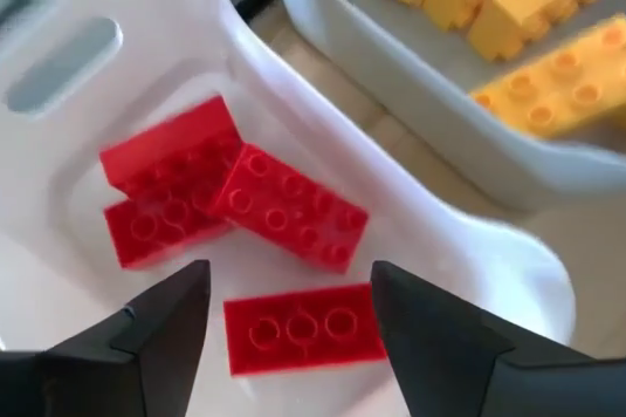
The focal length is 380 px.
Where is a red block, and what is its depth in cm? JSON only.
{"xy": [310, 328], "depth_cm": 15.5}
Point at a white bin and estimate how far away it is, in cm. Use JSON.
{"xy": [8, 192], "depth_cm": 18.0}
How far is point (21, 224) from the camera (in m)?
0.184
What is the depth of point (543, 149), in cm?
12.1
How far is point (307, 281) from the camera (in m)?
0.179
